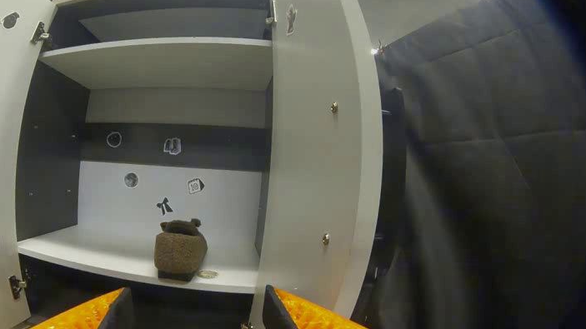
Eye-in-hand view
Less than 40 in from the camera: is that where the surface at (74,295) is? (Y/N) Y.
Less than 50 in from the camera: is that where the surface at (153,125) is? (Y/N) Y.
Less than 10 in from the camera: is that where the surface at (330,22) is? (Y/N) Y.
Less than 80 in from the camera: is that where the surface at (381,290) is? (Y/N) Y.
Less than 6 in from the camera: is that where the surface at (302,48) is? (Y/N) N.
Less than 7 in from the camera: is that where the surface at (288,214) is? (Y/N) N.
